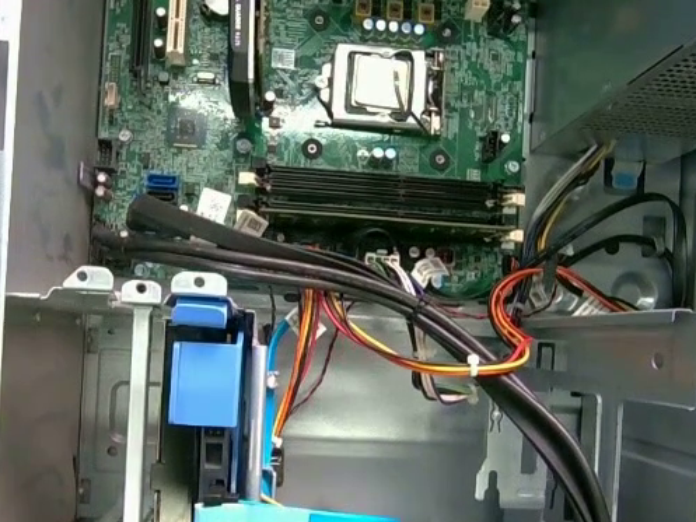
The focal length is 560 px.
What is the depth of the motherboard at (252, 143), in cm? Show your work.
Actual span: about 24.2 cm
Edge pixels: (99, 141), (523, 149)
Apparent span = sqrt((523 - 99)^2 + (149 - 141)^2) = 424 px
Depth = focal length * actual span / apparent span = 560 * 24.2 / 424 = 32.0 cm
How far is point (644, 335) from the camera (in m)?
0.214
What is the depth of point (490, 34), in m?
0.322
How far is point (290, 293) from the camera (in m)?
0.317
